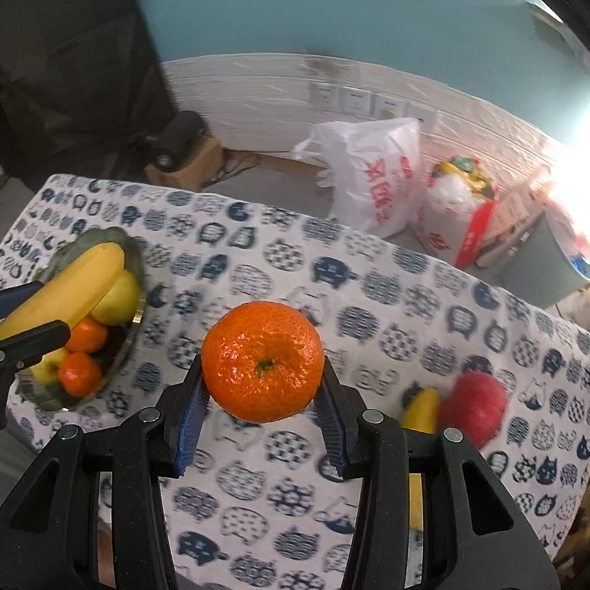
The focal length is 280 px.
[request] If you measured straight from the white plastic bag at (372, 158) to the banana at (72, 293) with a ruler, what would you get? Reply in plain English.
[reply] A straight line from the white plastic bag at (372, 158) to the banana at (72, 293) would be 63.3 cm long.
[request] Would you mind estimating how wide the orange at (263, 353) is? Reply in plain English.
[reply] Width-wise, the orange at (263, 353) comes in at 4.3 cm.
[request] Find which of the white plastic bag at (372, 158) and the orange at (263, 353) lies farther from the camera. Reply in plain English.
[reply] In terms of distance to the camera, between the white plastic bag at (372, 158) and the orange at (263, 353) the larger belongs to the white plastic bag.
